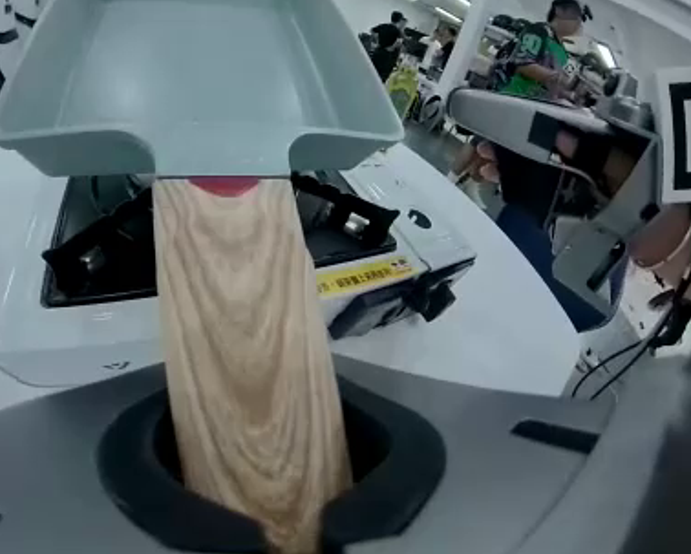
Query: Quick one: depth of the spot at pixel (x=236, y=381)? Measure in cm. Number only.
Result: 6.8
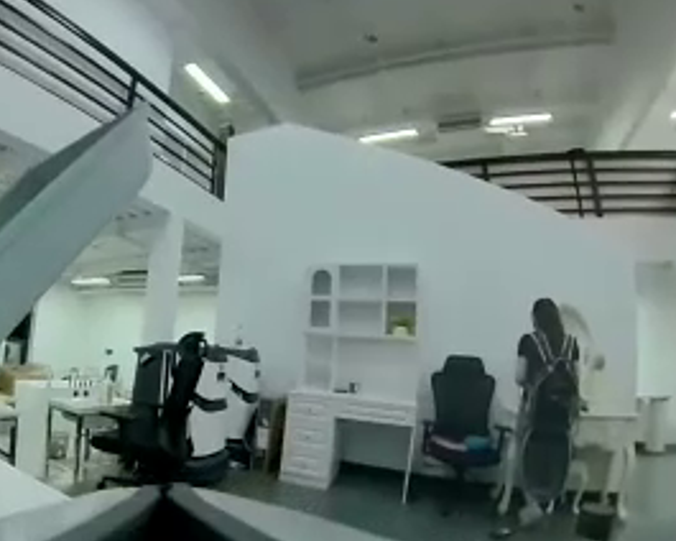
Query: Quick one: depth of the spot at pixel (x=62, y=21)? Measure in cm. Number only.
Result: 244.9
